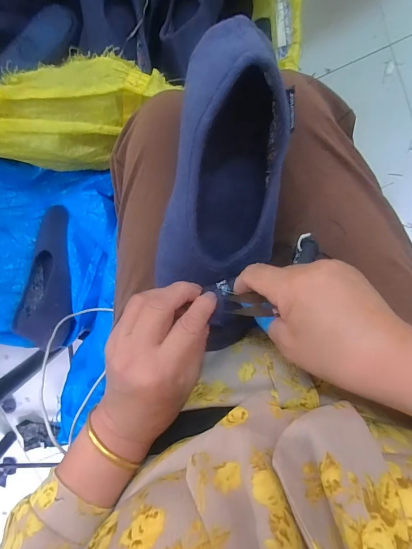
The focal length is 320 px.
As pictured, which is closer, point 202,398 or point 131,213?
point 202,398

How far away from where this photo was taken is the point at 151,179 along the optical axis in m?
0.293

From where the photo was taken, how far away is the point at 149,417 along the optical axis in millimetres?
234

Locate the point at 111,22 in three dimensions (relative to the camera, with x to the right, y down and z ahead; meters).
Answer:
(-0.144, -0.384, 0.489)

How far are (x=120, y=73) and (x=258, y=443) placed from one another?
45.4cm

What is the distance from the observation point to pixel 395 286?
0.296 metres

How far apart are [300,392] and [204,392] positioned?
0.078 meters

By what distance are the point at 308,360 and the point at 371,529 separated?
9.1 cm

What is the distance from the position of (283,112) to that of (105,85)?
1.033ft

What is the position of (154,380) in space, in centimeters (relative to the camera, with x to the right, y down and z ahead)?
(-3.5, 7.1, 21.7)

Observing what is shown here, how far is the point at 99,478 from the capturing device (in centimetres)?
24.6

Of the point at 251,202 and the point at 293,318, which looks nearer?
the point at 293,318

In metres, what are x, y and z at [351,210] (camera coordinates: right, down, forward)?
(0.129, -0.057, 0.286)

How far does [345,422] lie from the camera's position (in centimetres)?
17.9

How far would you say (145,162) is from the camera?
29.4 centimetres

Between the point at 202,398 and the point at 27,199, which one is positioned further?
the point at 27,199

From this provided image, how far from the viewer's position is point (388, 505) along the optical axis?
0.464 feet

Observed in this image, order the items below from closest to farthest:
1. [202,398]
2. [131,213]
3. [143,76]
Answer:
1. [202,398]
2. [131,213]
3. [143,76]

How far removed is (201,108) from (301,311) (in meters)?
0.147

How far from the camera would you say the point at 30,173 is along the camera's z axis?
0.605m

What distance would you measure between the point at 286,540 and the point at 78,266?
0.500 m

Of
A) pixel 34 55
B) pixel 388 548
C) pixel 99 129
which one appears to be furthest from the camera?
pixel 34 55

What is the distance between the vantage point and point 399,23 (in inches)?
26.77
